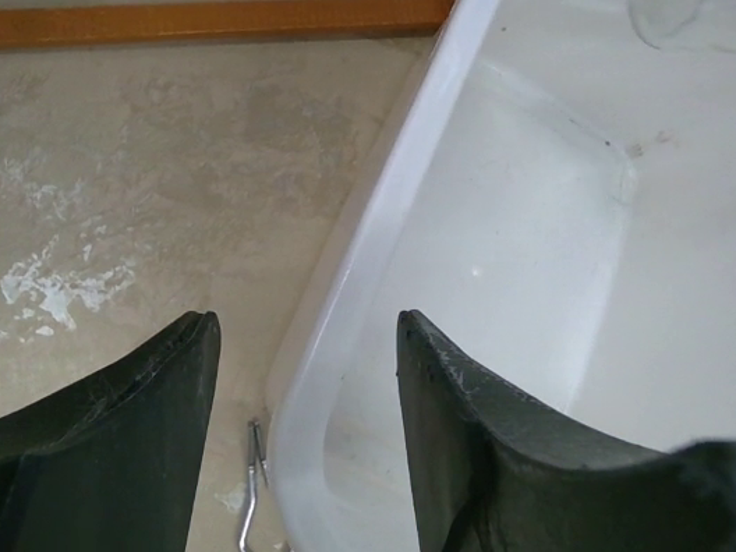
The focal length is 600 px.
Looking at the image, does the white tub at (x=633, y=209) sit to the right of the end effector?
=> yes
Give the depth of the white tub relative to the camera.
=> about 43.0cm
